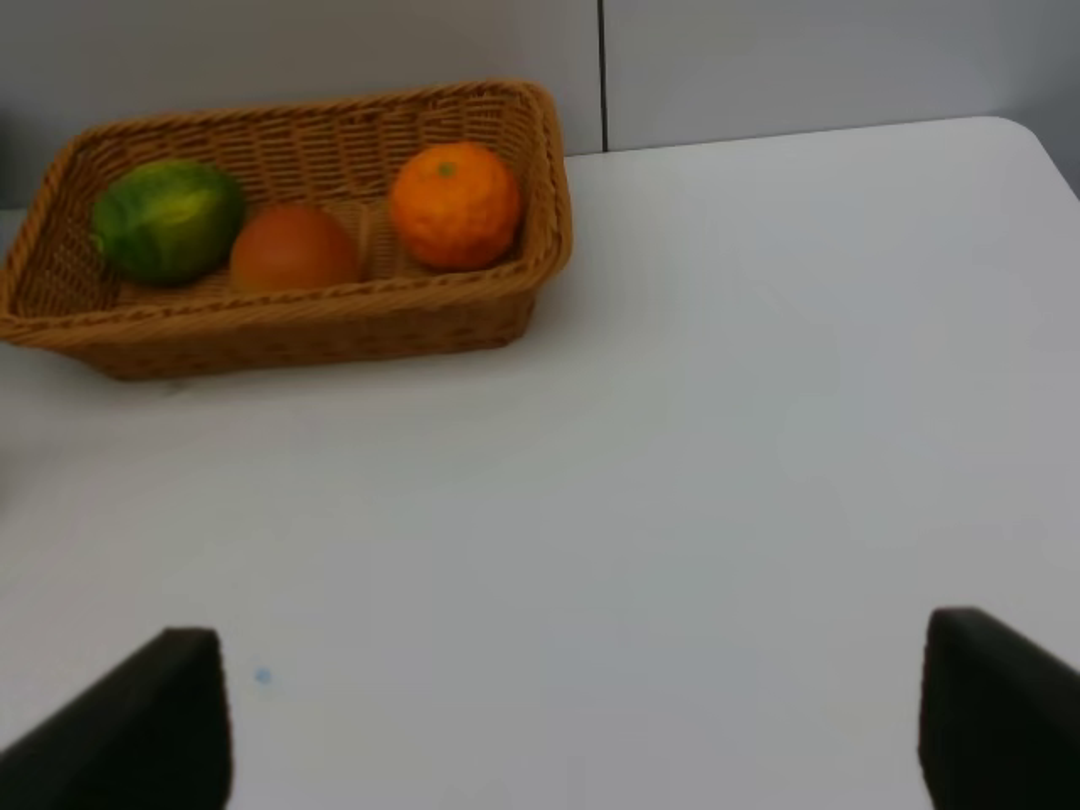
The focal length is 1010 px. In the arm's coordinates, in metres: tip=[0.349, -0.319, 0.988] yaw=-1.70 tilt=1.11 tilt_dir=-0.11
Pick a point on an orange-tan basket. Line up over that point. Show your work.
Orange-tan basket: pixel (304, 329)
Spot straight below the gripper: below the picture
Error right in the picture ≈ -0.138 m
Error up in the picture ≈ 0.328 m
Picture right, in the arm's axes = (cos(yaw), sin(yaw)) = (cos(-1.70), sin(-1.70)) = (-0.129, -0.992)
Picture up, in the arm's axes = (-sin(yaw), cos(yaw)) = (0.992, -0.129)
Move = error right × picture right + error up × picture up = -0.138 × (-0.129, -0.992) + 0.328 × (0.992, -0.129) = (0.343, 0.095) m
Goal = tip + move = (0.349, -0.319) + (0.343, 0.095) = (0.692, -0.224) m
Distance to move = √(0.343² + 0.095²) = 0.356 m
Lined up before moving (within 0.02 m)? 0.356 ≥ 0.02, so no
